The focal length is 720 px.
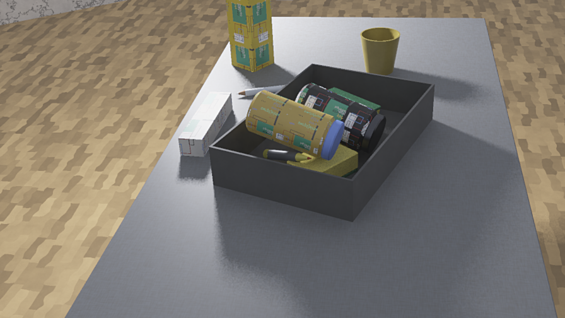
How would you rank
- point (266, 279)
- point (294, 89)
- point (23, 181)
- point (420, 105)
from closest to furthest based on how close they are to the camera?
point (266, 279) → point (420, 105) → point (294, 89) → point (23, 181)

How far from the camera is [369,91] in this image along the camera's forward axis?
1.437 meters

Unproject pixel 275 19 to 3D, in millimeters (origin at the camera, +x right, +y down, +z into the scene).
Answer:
(-18, -377, 1944)

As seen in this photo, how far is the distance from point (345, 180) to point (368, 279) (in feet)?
0.533

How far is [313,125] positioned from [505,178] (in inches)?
13.23

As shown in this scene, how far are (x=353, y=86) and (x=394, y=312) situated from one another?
615 mm

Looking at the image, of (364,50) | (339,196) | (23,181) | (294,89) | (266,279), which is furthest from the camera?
(23,181)

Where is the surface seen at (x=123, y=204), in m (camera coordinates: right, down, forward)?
(-0.548, 0.157, 2.481)

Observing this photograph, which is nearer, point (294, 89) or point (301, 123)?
point (301, 123)

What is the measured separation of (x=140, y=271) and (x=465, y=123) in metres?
0.692

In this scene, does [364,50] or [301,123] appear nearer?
[301,123]

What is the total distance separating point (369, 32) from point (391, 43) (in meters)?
0.081

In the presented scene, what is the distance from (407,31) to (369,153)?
633 mm

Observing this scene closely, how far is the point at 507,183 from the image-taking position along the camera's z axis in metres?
1.192

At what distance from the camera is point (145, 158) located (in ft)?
9.038

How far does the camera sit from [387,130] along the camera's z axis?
4.476 feet

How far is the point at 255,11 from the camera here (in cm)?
158.1

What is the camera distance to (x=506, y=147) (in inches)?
50.85

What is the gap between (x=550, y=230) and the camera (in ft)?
7.340

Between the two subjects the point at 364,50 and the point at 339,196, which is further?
the point at 364,50

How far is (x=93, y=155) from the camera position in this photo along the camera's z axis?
9.159ft

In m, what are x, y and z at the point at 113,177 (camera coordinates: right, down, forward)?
(-0.618, 0.068, 2.641)

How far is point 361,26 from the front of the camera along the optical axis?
6.109 ft
